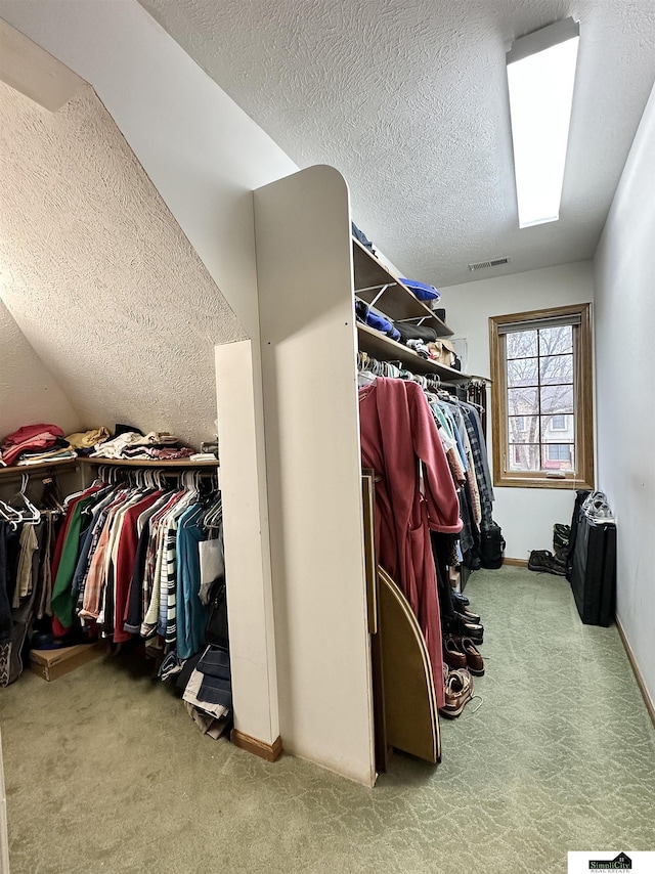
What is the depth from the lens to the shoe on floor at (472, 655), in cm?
205.3
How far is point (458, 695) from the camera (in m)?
1.84
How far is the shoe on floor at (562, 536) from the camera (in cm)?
333.6
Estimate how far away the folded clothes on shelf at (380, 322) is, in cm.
186.9
